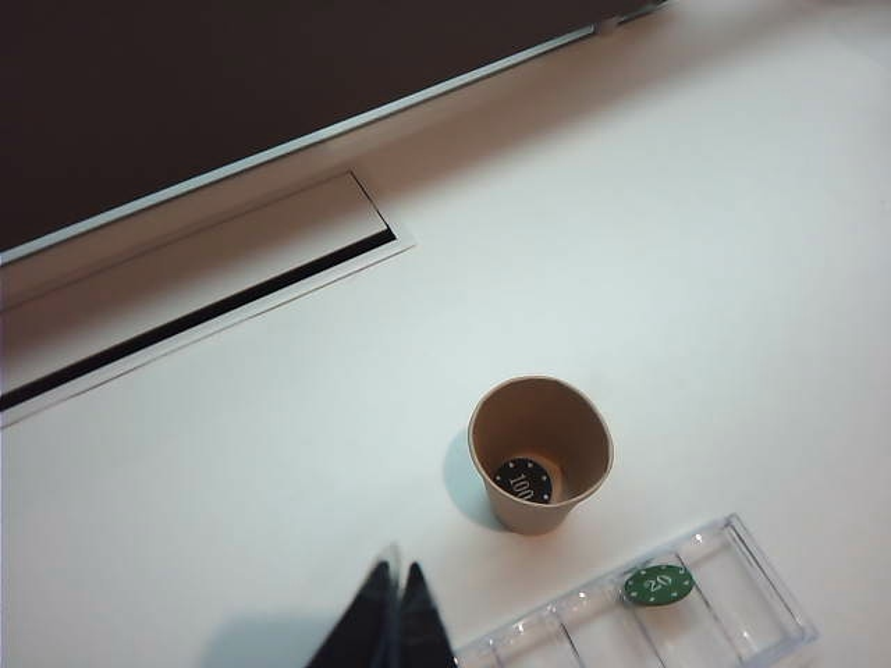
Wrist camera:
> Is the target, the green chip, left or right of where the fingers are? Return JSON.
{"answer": "right"}
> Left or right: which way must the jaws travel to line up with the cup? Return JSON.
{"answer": "right"}
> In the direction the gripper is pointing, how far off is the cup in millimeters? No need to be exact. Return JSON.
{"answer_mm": 247}
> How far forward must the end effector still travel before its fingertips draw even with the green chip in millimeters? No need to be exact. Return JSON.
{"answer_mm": 184}
